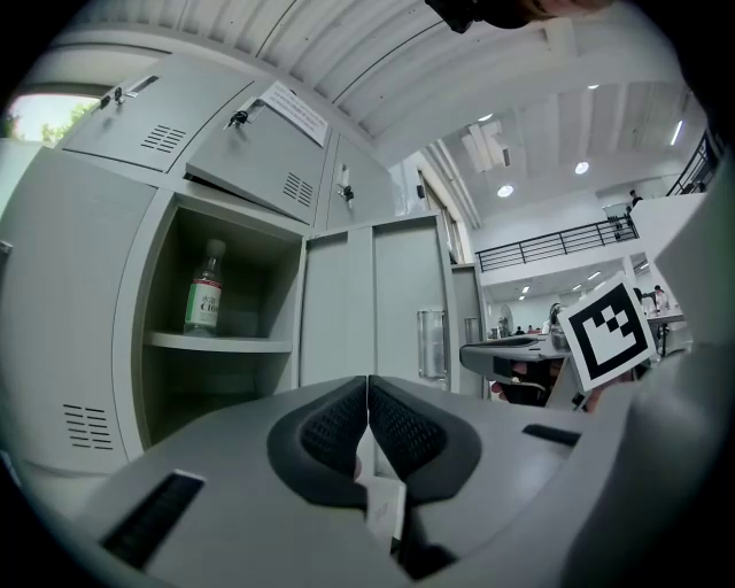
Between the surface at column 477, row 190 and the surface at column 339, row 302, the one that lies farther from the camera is the surface at column 477, row 190.
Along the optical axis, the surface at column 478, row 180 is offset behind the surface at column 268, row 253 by 417.4 cm.
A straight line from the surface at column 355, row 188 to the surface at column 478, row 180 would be 643.3 cm long.
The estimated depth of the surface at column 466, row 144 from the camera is 342.7 cm.
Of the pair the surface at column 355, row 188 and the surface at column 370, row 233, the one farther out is the surface at column 355, row 188.
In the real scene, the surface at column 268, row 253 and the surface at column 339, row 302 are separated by 26.1 cm, point to point.
